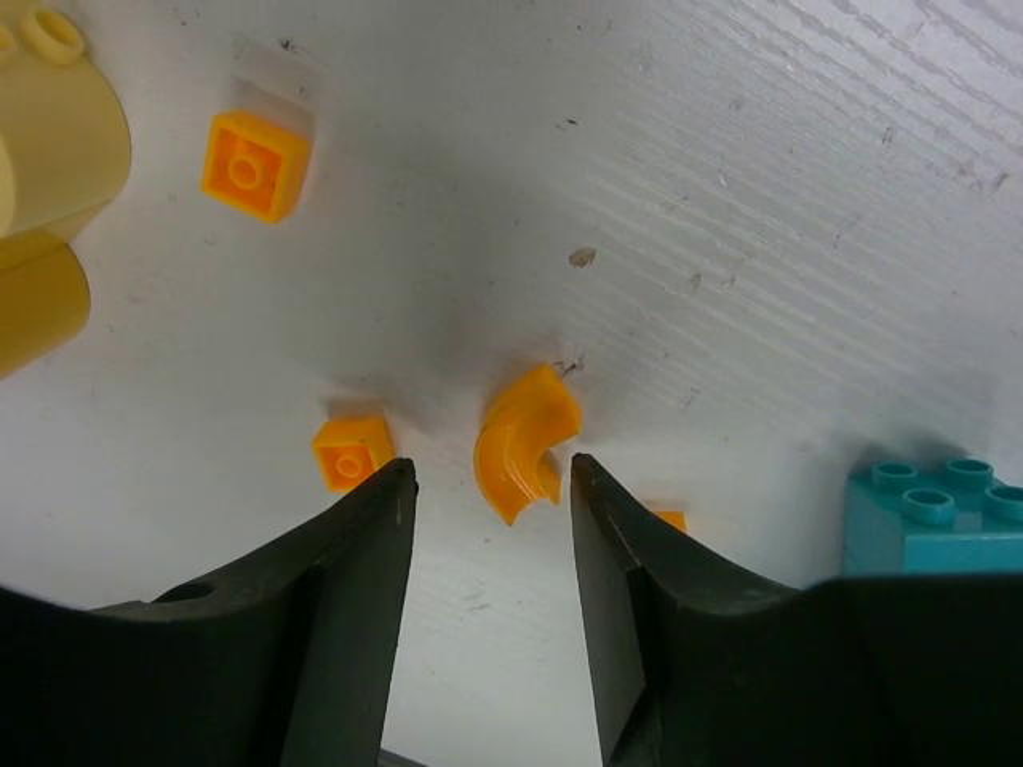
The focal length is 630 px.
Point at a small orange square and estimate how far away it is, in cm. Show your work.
Location: (258, 160)
Endpoints: (234, 205), (272, 124)
Size in pixels = sqrt((272 - 234)^2 + (205 - 124)^2) = 89 px
Physical size ≈ 1.7 cm
Depth = focal length * physical size / size in pixels = 630 * 1.7 / 89 = 12.0 cm
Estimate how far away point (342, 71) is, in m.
0.120
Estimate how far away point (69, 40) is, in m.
0.117
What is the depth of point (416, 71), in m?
0.119
